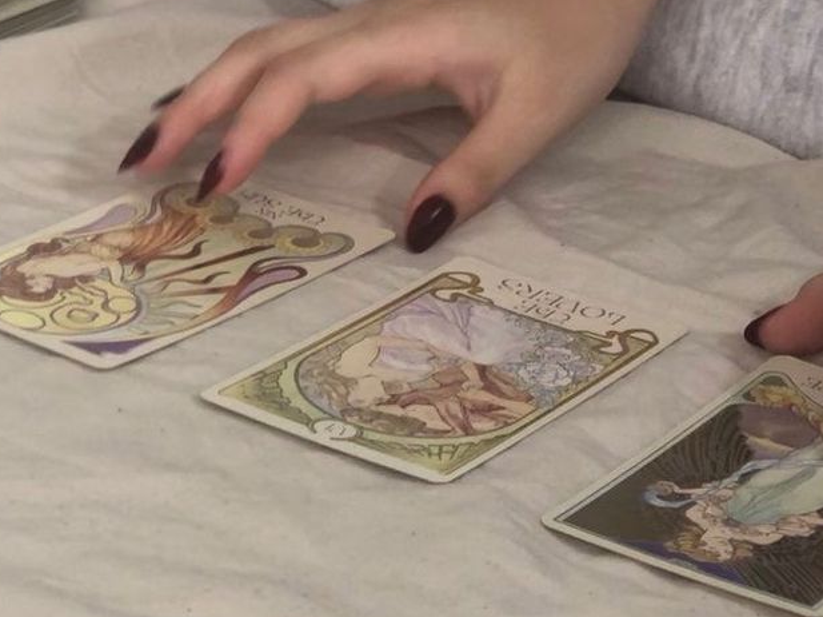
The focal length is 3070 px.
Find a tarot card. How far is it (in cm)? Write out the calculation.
Pixel: (447, 371)
Endpoints: (207, 399), (679, 327)
Apparent size = √((679 − 207)² + (399 − 327)²) = 477 px
True size ≈ 12.3 cm
Depth = focal length × true size / apparent size = 3070 × 12.3 / 477 = 79.2 cm
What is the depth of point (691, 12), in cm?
91.5
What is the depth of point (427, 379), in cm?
78.4
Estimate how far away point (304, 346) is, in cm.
79.9
